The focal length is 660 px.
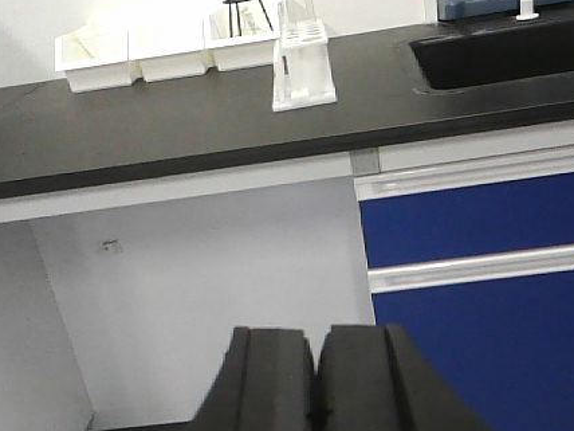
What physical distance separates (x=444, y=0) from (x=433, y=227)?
70.9 cm

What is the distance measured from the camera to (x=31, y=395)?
129.9 cm

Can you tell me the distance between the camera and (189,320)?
4.598 feet

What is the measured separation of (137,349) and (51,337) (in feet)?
0.57

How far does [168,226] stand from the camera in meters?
1.32

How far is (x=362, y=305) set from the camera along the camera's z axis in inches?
53.28

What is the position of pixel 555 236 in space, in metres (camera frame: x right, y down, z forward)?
(0.368, 0.029, 0.900)

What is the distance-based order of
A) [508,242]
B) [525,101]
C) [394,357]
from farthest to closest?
[508,242] > [525,101] > [394,357]

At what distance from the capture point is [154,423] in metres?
1.53

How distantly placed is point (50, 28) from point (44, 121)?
47.0 centimetres

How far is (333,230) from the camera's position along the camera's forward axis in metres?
1.29

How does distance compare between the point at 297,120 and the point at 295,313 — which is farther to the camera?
the point at 295,313

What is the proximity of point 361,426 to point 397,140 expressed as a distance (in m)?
0.78

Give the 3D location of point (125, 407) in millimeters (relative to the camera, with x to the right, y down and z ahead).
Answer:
(-356, 425, 1507)

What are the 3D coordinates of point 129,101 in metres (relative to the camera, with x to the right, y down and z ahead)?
(-0.297, -0.216, 1.266)

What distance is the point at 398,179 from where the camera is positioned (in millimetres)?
890

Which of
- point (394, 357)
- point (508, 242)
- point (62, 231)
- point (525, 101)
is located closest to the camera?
point (394, 357)

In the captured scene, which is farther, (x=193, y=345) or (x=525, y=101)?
(x=193, y=345)

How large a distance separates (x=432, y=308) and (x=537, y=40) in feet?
2.14

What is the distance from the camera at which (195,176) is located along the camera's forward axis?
0.90 m

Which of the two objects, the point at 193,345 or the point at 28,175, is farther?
the point at 193,345

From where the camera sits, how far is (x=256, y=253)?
1.32 meters

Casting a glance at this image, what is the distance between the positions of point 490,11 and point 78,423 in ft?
4.07
